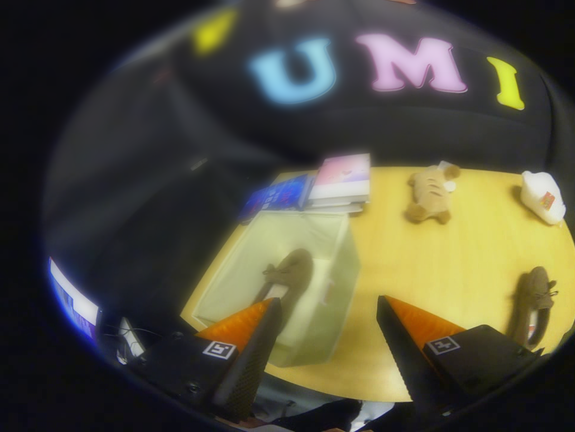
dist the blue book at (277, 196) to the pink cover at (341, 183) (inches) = 9.0
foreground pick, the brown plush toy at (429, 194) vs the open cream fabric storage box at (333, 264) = open cream fabric storage box
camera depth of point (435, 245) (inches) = 13.6
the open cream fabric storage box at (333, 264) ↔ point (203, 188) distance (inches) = 36.9
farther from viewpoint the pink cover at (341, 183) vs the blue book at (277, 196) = blue book
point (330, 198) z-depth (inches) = 19.1
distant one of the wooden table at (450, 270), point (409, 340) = wooden table at (450, 270)
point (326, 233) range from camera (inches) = 14.3
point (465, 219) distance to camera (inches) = 13.6
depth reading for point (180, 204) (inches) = 34.9
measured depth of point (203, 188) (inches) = 39.0
